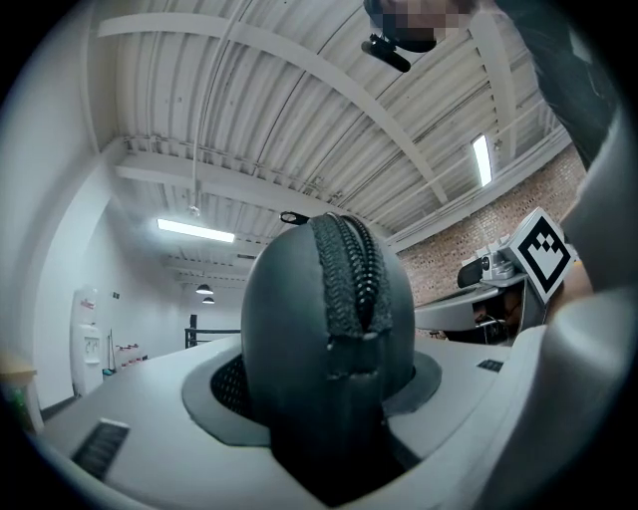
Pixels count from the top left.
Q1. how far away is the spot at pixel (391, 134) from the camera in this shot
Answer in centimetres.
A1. 130.0 centimetres

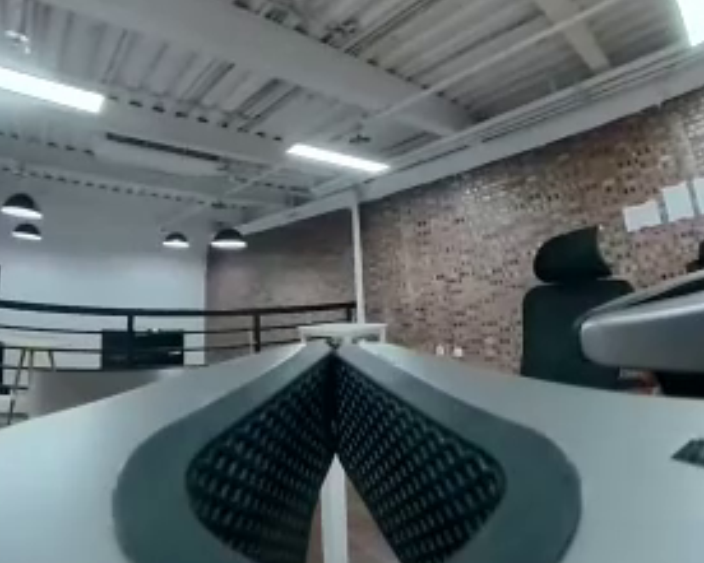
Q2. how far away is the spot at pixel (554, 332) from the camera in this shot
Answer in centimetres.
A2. 129.6 centimetres

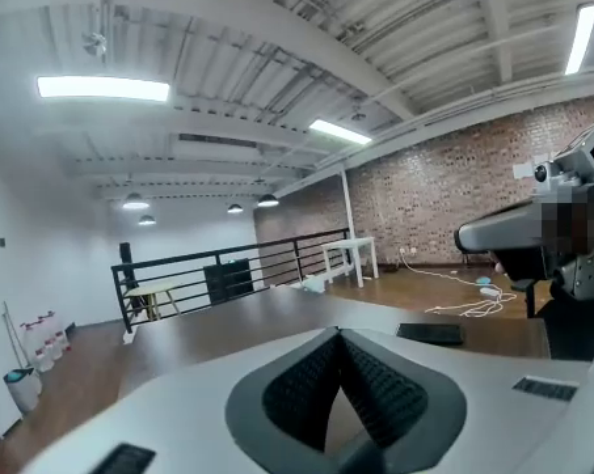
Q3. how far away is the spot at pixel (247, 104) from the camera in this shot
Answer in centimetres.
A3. 263.4 centimetres

